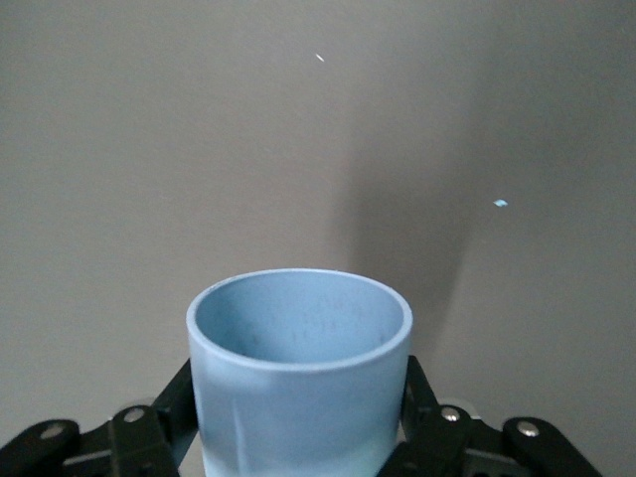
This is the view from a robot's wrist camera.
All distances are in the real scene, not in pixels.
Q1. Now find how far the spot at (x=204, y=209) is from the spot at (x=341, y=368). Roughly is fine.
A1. 21cm

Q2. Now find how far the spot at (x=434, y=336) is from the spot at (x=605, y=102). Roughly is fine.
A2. 19cm

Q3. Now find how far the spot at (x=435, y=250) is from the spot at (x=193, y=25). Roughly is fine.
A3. 23cm

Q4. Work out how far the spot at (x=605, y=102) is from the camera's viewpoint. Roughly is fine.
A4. 25cm

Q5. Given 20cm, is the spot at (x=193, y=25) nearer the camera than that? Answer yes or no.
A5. no

